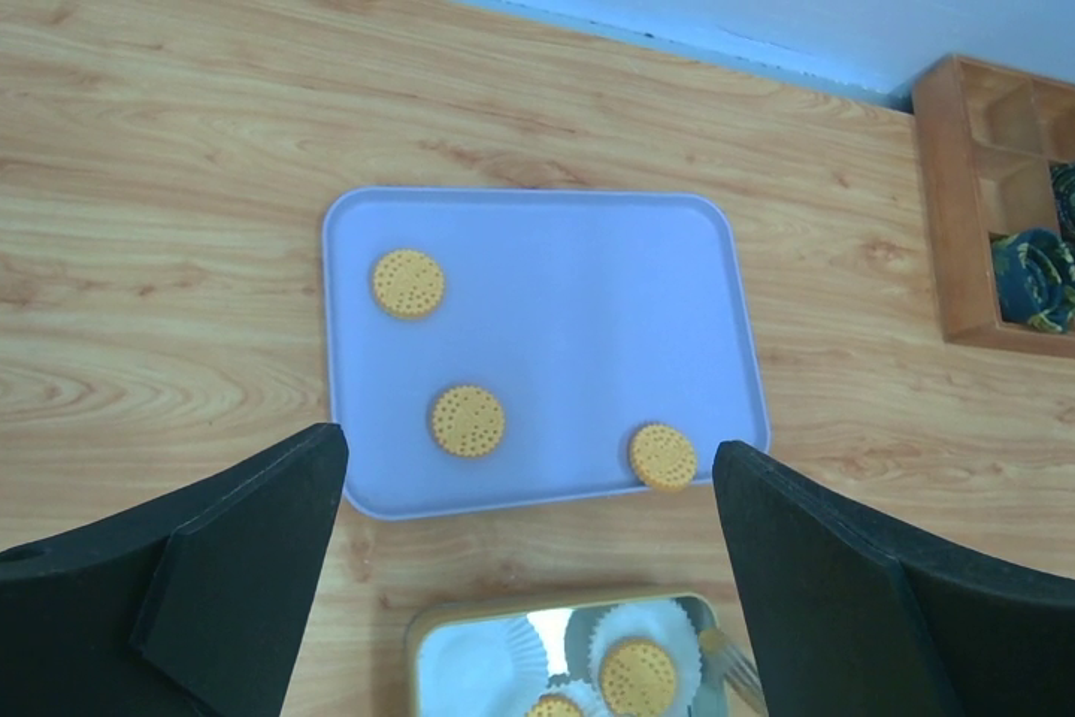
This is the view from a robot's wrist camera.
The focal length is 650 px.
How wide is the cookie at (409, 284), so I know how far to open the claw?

4.8 cm.

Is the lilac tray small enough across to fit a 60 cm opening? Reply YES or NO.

YES.

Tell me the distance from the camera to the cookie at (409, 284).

43.2 cm.

